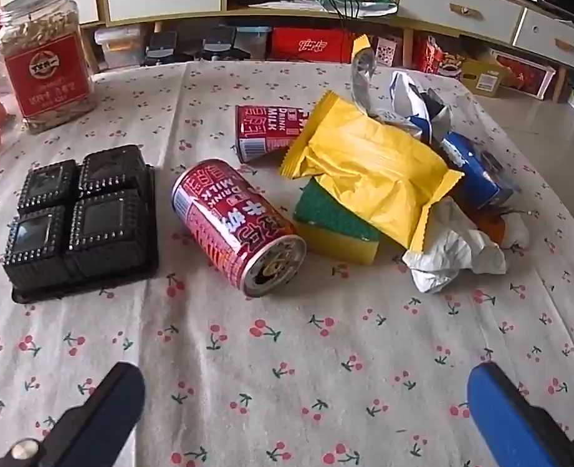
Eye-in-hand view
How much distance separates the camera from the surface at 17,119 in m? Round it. about 0.39 m
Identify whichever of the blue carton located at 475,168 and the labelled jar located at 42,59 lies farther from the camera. the labelled jar
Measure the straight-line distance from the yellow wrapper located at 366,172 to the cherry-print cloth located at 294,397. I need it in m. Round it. about 0.14 m
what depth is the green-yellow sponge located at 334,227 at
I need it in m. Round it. about 0.25 m
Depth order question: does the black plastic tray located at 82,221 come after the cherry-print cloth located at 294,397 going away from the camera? yes
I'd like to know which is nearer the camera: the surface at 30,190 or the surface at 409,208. the surface at 409,208
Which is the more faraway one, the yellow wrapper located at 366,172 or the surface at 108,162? the surface at 108,162
